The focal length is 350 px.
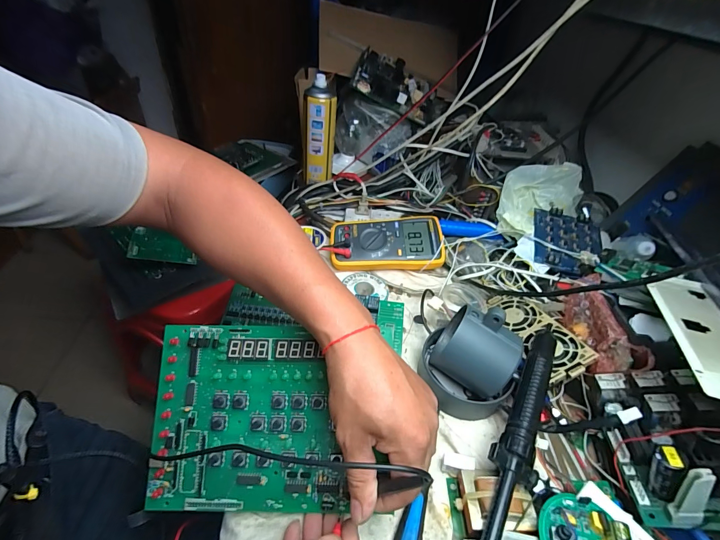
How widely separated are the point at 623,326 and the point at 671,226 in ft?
0.82

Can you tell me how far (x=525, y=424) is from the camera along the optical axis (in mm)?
325

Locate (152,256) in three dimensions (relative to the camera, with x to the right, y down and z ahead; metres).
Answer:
(-0.394, -0.026, 0.655)

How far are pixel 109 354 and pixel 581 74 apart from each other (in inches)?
58.35

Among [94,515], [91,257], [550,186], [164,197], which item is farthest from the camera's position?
[91,257]

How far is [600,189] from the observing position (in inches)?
27.38

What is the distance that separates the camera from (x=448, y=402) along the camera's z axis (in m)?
0.40

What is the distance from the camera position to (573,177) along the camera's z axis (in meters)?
0.60

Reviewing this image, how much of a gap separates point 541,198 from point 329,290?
0.49m

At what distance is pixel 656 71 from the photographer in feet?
1.90

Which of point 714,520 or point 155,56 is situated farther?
point 155,56

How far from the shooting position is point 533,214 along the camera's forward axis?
22.79 inches

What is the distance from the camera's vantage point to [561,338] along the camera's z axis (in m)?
0.41

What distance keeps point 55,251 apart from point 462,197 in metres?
1.61

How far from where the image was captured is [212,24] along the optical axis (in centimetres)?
129.8

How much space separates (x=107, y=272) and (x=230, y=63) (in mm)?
1062

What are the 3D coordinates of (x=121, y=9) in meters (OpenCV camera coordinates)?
(-1.026, -1.120, 1.485)

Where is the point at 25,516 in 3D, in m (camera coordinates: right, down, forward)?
(-0.284, 0.209, 0.293)

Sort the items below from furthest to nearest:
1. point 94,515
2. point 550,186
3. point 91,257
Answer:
point 91,257 → point 550,186 → point 94,515

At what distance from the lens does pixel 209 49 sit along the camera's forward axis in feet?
4.49

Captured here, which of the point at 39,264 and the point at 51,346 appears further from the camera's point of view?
the point at 39,264

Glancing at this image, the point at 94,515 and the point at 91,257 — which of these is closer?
the point at 94,515

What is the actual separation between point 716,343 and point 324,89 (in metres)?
0.65
